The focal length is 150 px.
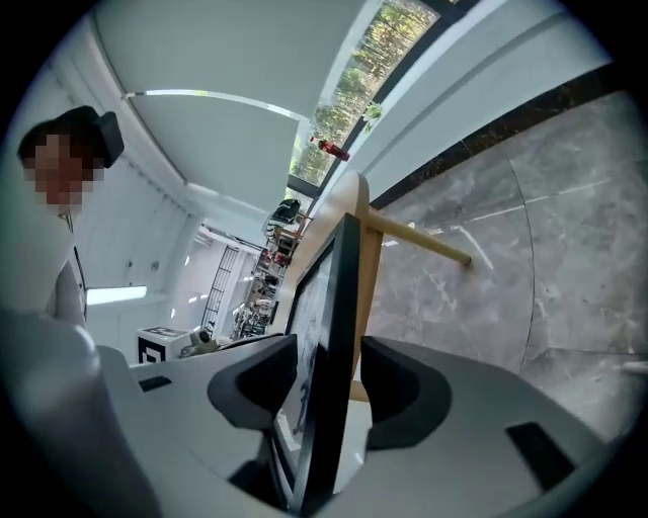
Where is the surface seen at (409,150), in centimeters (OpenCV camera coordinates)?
(38.0, -50.3, 54.9)

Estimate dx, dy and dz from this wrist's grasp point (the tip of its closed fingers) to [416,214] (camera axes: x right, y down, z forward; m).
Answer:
(0.477, -0.291, 0.596)

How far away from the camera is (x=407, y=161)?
0.613 meters

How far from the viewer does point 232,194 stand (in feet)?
6.883

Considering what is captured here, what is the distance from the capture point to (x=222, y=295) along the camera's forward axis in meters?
5.401

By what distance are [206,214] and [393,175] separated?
3.863 meters

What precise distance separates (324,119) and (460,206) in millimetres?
1013

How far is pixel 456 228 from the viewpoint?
0.465 meters

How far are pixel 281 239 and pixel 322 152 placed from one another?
1.528m

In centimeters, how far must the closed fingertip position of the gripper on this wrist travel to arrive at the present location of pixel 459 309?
51.7

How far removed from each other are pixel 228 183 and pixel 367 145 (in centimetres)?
202.3

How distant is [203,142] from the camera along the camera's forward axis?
40.85 inches

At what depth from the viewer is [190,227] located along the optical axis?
2835 mm

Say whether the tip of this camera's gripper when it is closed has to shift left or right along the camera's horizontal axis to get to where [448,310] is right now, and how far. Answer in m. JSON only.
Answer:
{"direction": "right", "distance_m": 0.414}

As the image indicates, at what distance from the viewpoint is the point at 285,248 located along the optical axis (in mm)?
2539

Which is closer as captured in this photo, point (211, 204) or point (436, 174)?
point (436, 174)

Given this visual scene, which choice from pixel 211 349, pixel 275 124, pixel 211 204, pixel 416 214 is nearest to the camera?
pixel 211 349

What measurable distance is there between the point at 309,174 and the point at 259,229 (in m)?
1.714

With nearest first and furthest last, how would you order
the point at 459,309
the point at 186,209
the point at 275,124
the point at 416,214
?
1. the point at 459,309
2. the point at 416,214
3. the point at 275,124
4. the point at 186,209

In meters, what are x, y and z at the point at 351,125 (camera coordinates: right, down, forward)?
(0.172, -0.891, 0.801)

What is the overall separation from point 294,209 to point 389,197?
0.899 metres

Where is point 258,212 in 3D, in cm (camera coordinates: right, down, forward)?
(-113.6, -81.6, 239.7)

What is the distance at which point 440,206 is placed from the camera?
55.6cm

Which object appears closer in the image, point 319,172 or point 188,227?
point 319,172

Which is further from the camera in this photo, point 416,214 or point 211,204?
point 211,204

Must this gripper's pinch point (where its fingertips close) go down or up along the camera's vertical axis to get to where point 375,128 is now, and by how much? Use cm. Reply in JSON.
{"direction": "up", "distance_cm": 61.5}

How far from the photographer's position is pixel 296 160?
1.329 meters
